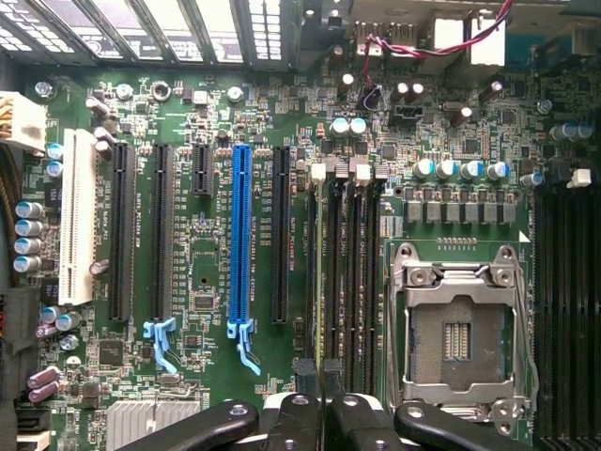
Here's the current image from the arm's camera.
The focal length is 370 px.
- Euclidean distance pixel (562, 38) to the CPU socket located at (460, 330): 6.4 inches.
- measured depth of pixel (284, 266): 7.6 inches.
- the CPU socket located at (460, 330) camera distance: 7.8 inches.
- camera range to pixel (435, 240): 7.9 inches.
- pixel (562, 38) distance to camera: 7.5 inches.
